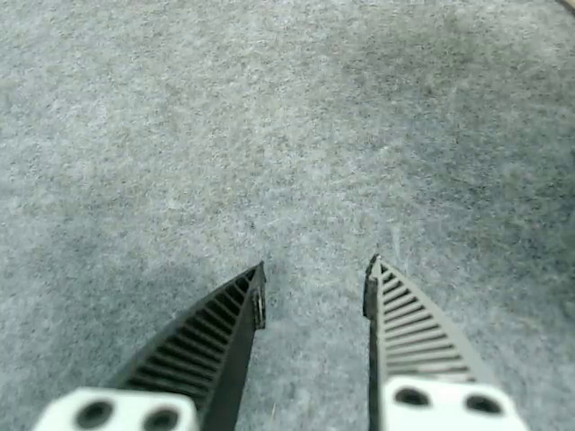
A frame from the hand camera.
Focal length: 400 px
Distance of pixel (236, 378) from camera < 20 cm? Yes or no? Yes.
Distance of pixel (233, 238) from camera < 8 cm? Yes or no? No.
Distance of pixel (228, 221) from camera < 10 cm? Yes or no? No.
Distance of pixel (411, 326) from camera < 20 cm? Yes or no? Yes.
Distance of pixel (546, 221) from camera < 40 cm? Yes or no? Yes.
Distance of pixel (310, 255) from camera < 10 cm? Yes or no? No.
